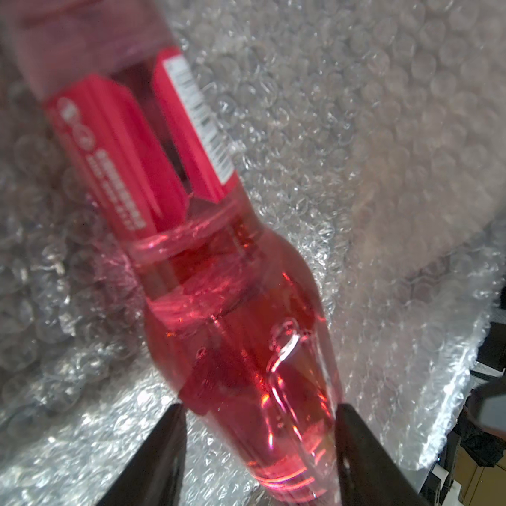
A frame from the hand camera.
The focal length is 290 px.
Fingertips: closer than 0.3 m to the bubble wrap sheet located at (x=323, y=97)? Yes
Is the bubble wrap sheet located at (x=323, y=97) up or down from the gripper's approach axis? Up
